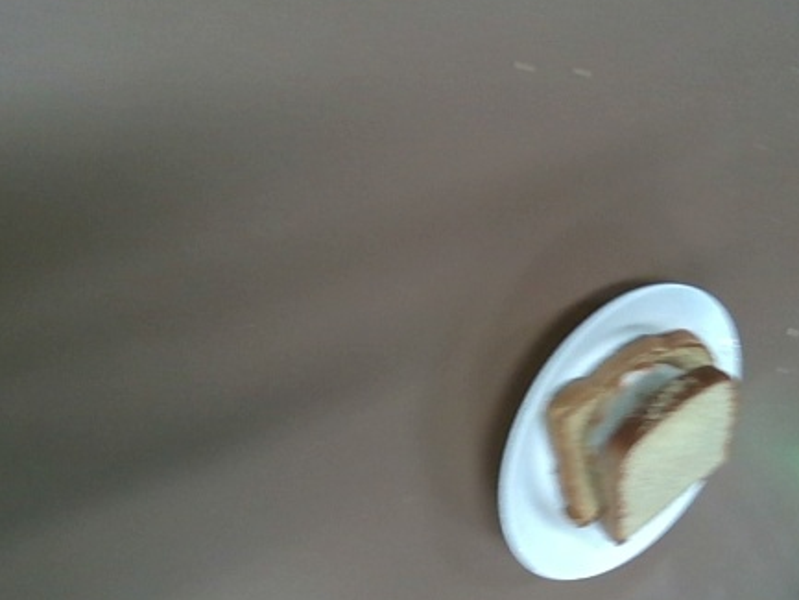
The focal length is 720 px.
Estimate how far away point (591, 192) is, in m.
0.432
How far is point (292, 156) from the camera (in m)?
0.320
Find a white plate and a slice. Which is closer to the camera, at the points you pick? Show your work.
White plate: at (558, 551), depth ≈ 51.7 cm
Slice: at (668, 445), depth ≈ 45.8 cm
Comparison: 45.8 < 51.7
Closer: slice
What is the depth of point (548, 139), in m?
0.398
